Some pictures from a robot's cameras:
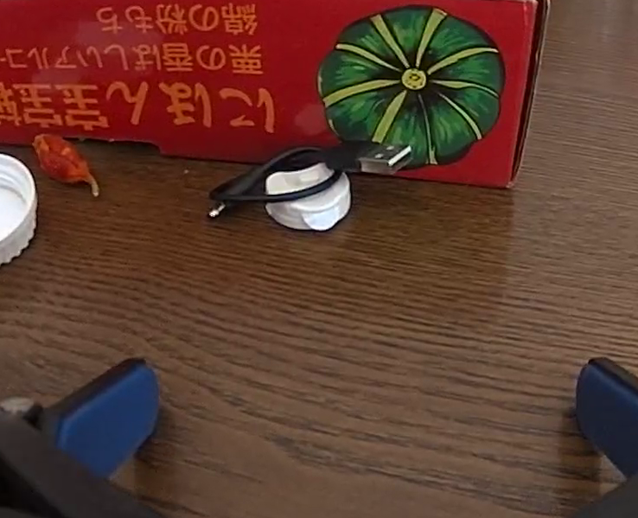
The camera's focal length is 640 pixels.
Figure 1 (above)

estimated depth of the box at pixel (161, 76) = 21.7 cm.
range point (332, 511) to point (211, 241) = 10.2 cm.
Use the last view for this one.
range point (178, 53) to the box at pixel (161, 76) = 1.3 cm.
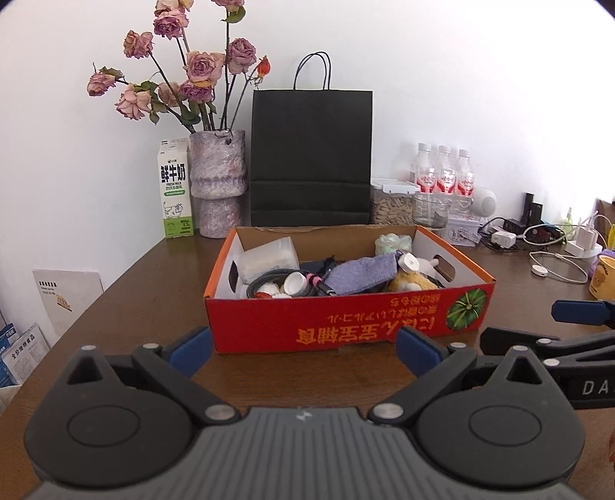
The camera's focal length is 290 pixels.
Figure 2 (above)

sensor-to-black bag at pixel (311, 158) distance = 57.6 cm.
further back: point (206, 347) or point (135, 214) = Point (135, 214).
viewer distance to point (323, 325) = 27.9 cm.
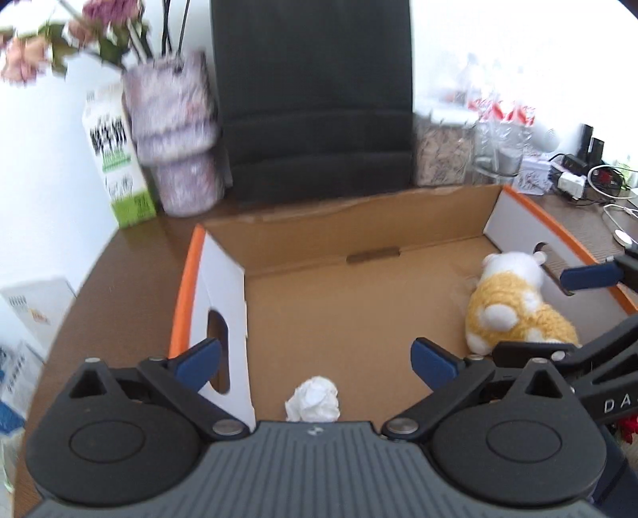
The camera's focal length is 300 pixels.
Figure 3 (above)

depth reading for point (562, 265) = 21.4 cm.
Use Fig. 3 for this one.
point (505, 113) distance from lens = 40.9 cm.
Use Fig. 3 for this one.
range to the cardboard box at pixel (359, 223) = 28.7 cm.
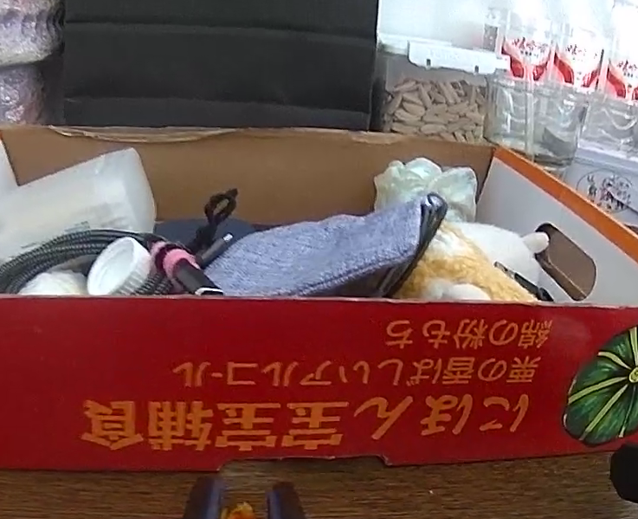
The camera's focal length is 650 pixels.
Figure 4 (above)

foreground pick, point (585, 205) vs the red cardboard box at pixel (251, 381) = The red cardboard box at pixel (251, 381).
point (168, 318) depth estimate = 17.4 cm.
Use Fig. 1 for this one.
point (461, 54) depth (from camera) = 18.7 cm.
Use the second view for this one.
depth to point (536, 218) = 67.9 cm.
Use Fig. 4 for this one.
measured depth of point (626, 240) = 28.9 cm.
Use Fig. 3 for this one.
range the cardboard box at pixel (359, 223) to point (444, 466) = 25.7 cm.
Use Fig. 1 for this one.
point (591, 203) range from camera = 21.3 cm.
